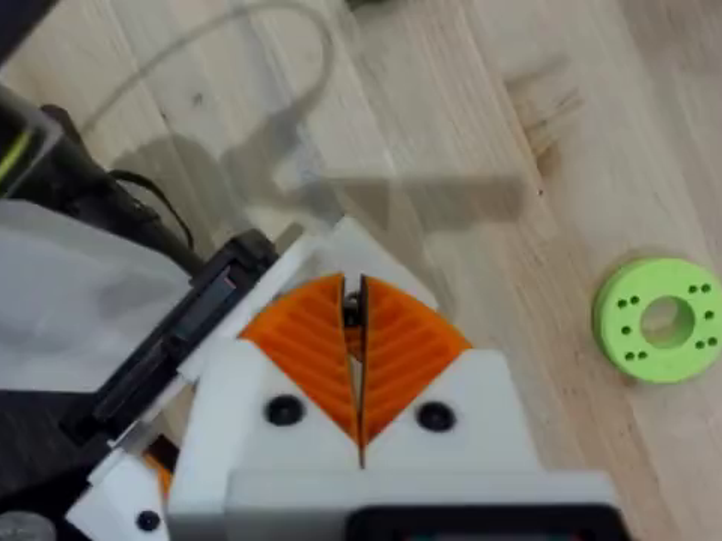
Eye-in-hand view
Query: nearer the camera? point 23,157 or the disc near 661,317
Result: point 23,157
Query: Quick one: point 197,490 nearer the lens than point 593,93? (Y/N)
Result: Y
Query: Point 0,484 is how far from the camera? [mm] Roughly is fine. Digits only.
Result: 1275
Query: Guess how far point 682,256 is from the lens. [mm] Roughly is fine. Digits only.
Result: 398
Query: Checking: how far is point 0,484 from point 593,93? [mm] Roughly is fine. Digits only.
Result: 1479
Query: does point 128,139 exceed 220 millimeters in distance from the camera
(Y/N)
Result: Y
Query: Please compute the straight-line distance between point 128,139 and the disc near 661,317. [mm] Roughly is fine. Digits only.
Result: 401
